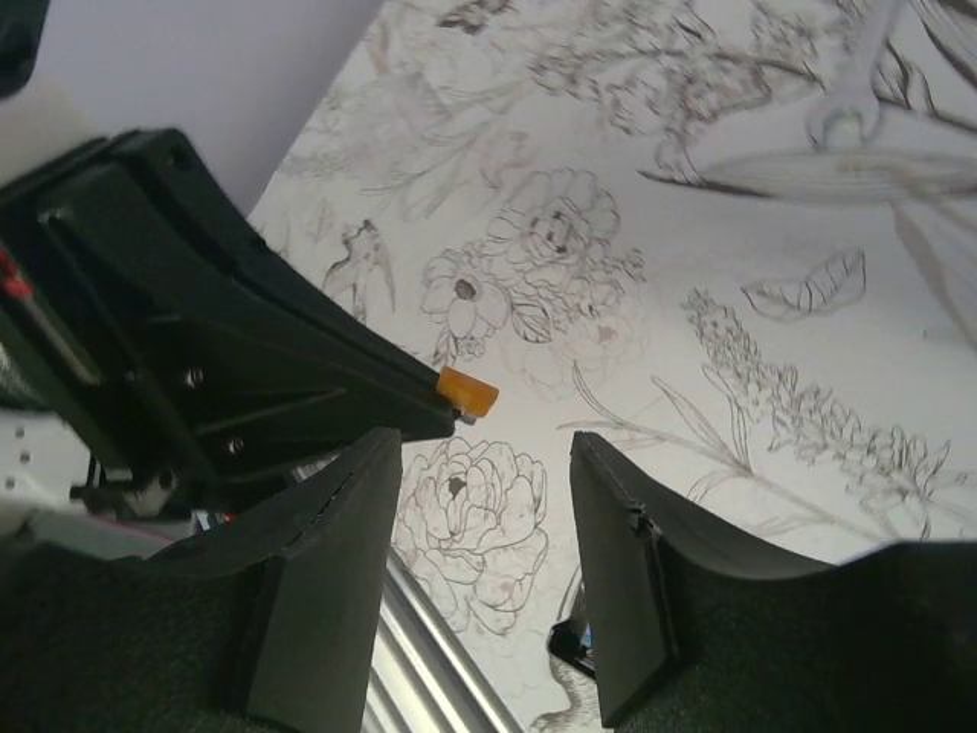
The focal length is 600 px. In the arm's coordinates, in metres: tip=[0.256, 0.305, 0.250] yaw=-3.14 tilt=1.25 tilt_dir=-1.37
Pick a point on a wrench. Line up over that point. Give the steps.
Wrench: at (849, 98)
Where the gripper would land: (701, 512)
Error right in the picture ≈ 0.116 m
Error up in the picture ≈ 0.237 m
Picture right, in the arm's axes = (cos(yaw), sin(yaw)) = (cos(-3.14), sin(-3.14)) = (-1.000, -0.002)
Picture up, in the arm's axes = (-sin(yaw), cos(yaw)) = (0.002, -1.000)
Move = error right × picture right + error up × picture up = 0.116 × (-1.000, -0.002) + 0.237 × (0.002, -1.000) = (-0.116, -0.237) m
New position = tip + move = (0.256, 0.305) + (-0.116, -0.237) = (0.140, 0.068) m
Length of the move = √((-0.116)² + (-0.237)²) = 0.264 m
Lined up already (within 0.02 m)? 0.264 ≥ 0.02, so no
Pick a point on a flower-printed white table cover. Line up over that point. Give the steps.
Flower-printed white table cover: at (577, 199)
Where the gripper would land: (701, 512)
Error right in the picture ≈ -0.063 m
Error up in the picture ≈ 0.229 m
Picture right, in the arm's axes = (cos(yaw), sin(yaw)) = (cos(-3.14), sin(-3.14)) = (-1.000, -0.002)
Picture up, in the arm's axes = (-sin(yaw), cos(yaw)) = (0.002, -1.000)
Move = error right × picture right + error up × picture up = -0.063 × (-1.000, -0.002) + 0.229 × (0.002, -1.000) = (0.063, -0.229) m
New position = tip + move = (0.256, 0.305) + (0.063, -0.229) = (0.319, 0.076) m
Length of the move = √(0.063² + (-0.229)²) = 0.238 m
Lined up already (within 0.02 m)? 0.238 ≥ 0.02, so no
